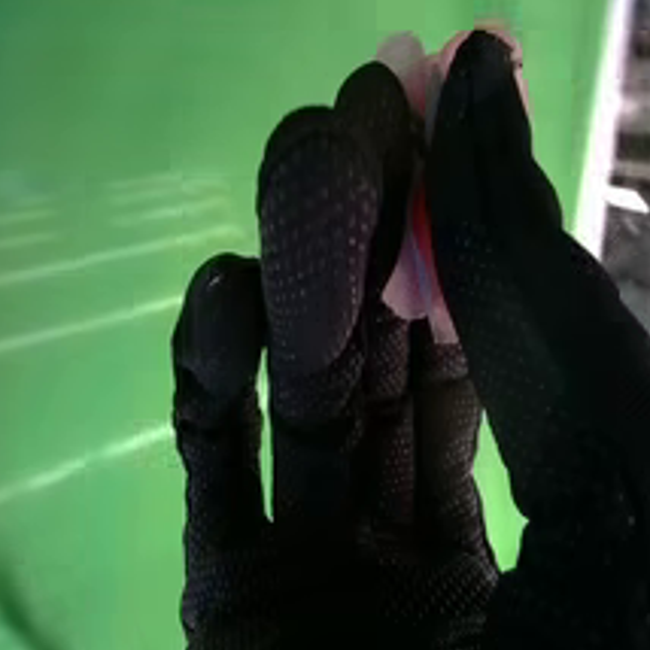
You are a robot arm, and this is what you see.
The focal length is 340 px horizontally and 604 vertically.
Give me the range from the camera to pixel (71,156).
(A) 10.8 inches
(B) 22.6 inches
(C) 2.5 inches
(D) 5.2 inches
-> A
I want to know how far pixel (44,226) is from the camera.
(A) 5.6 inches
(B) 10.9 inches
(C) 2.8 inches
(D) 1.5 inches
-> B
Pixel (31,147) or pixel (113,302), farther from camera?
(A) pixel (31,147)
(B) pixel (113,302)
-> B
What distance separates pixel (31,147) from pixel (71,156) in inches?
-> 1.0 inches.
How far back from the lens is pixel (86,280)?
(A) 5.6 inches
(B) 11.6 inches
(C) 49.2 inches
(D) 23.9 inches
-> B
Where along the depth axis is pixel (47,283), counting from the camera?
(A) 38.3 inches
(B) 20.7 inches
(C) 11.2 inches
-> C
